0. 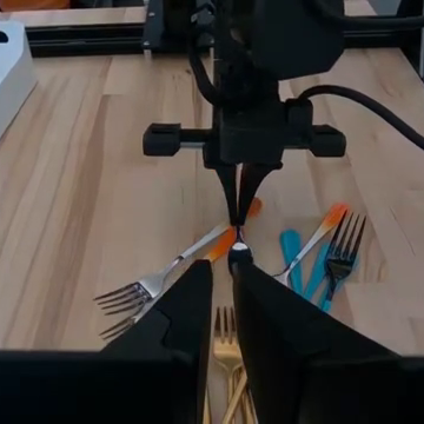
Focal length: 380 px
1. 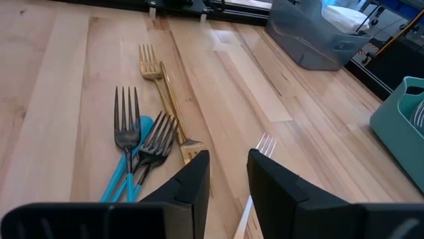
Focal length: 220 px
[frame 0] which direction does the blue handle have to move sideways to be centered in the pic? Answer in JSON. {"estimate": "left"}
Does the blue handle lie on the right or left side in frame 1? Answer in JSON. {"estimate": "left"}
